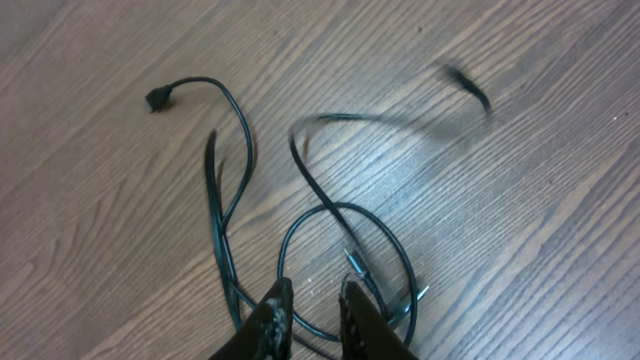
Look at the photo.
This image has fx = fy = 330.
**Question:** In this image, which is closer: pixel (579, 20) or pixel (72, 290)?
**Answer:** pixel (579, 20)

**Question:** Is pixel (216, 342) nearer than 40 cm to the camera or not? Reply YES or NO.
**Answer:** YES

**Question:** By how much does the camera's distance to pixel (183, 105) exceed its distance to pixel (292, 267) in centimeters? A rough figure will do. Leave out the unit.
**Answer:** 5

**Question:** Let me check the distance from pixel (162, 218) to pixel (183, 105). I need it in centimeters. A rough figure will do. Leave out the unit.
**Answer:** 12

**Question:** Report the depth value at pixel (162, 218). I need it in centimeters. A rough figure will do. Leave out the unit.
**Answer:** 33

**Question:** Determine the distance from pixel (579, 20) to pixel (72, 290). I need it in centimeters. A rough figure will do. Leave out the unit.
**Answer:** 55

